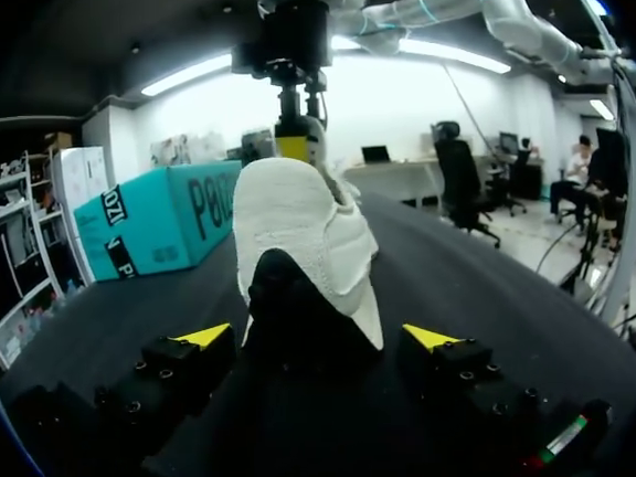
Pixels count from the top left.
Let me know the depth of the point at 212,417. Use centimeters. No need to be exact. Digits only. 9
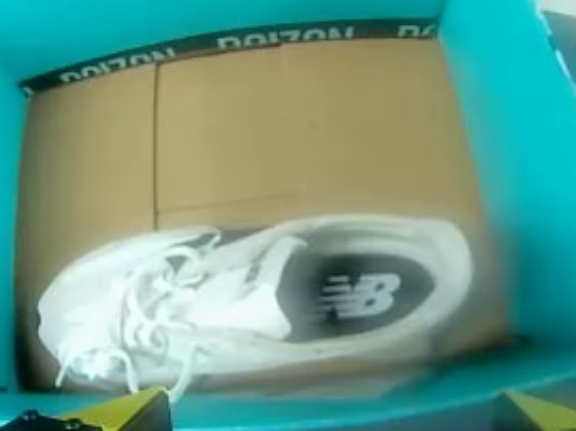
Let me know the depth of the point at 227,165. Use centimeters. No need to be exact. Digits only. 35
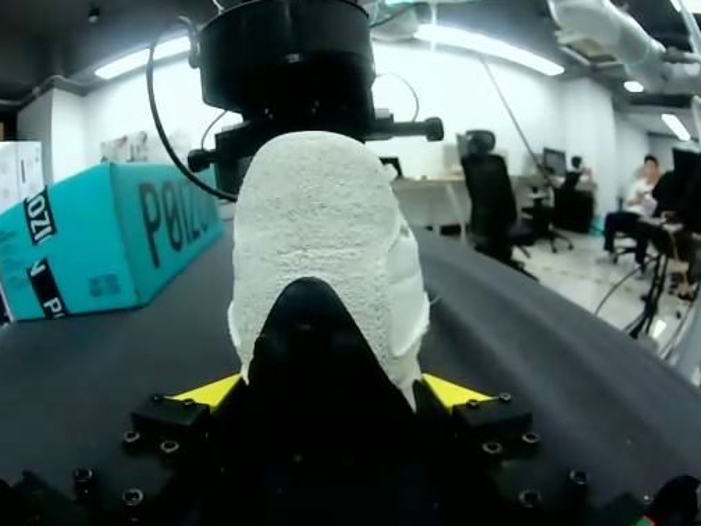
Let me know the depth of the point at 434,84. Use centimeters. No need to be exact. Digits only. 291
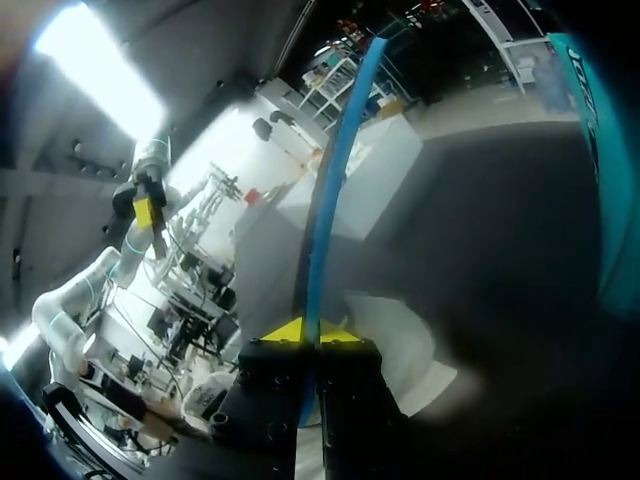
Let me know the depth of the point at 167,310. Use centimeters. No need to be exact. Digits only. 398
